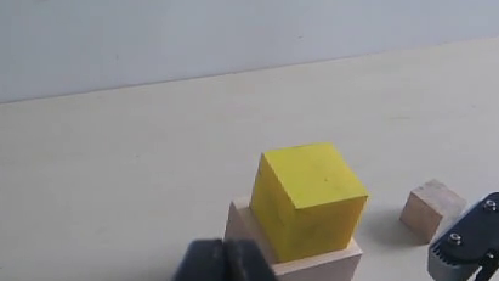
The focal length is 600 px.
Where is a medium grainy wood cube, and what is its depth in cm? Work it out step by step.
Pixel: (432, 209)
Edge pixels: (412, 230), (449, 188)
Span in the image = sqrt((449 - 412)^2 + (230 - 188)^2) = 56 px
Physical span: about 5.5 cm
Depth = focal length * physical span / span in the image = 600 * 5.5 / 56 = 58.9 cm
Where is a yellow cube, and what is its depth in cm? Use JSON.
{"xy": [307, 200], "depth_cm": 41.7}
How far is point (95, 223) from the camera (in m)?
0.556
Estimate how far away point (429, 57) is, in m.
0.872
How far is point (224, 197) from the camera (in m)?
0.602
